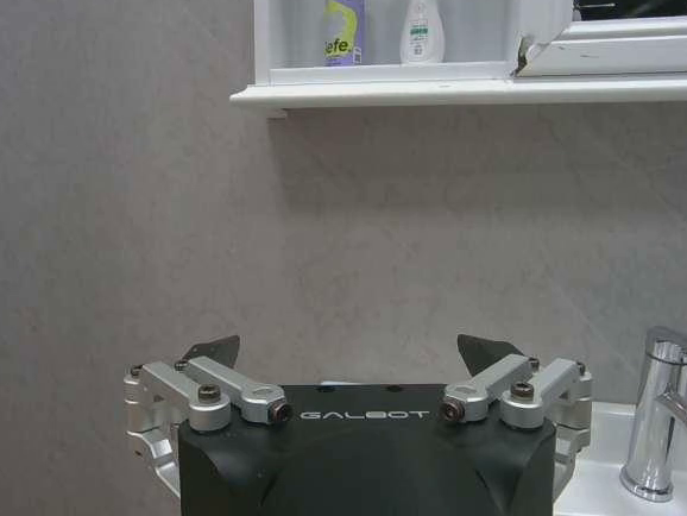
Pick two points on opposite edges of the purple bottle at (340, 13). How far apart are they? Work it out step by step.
True size ≈ 4.4 cm
Opposite edges: (326, 13), (364, 13)
Apparent size = 364 − 326 = 38 px
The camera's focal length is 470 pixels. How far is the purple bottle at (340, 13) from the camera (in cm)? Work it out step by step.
Distance from the camera = focal length × true size ÷ apparent size = 470 × 4.4 ÷ 38 = 54.4 cm
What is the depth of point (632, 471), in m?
0.528
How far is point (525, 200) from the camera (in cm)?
57.5
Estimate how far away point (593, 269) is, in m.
0.572
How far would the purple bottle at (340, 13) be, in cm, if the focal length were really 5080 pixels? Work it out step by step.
Distance from the camera = focal length × true size ÷ apparent size = 5080 × 4.4 ÷ 38 = 588.2 cm
